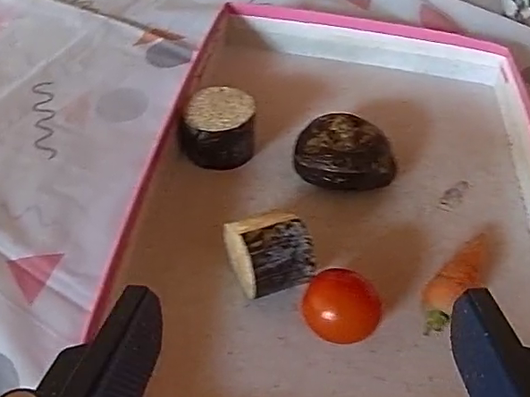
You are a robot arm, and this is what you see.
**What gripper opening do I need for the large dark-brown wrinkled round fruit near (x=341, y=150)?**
4.6 cm

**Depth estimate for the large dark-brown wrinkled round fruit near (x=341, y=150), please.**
25.4 cm

